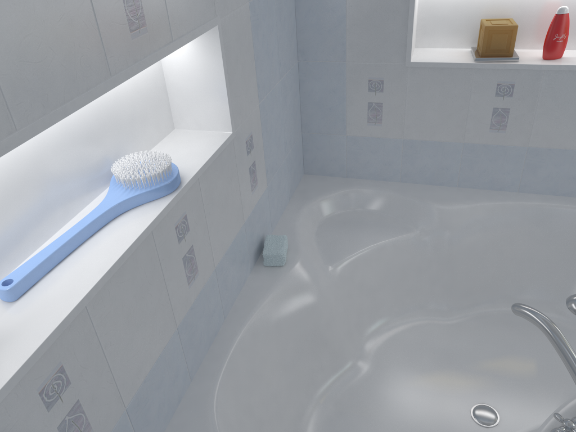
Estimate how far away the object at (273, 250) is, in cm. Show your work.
Edge pixels: (274, 234), (274, 266)
Actual size: about 12.1 cm
Size in the image = 266 - 234 = 32 px
Focal length: about 500 px
Depth = focal length * actual size / size in the image = 500 * 12.1 / 32 = 189.1 cm
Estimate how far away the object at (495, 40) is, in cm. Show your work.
Edge pixels: (473, 56), (518, 56)
Actual size: about 17.8 cm
Size in the image = 518 - 473 = 45 px
Depth = focal length * actual size / size in the image = 500 * 17.8 / 45 = 197.8 cm
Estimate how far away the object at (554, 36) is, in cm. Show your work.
Edge pixels: (565, 6), (551, 59)
Actual size: about 20.7 cm
Size in the image = sqrt((565 - 551)^2 + (59 - 6)^2) = 55 px
Depth = focal length * actual size / size in the image = 500 * 20.7 / 55 = 188.2 cm
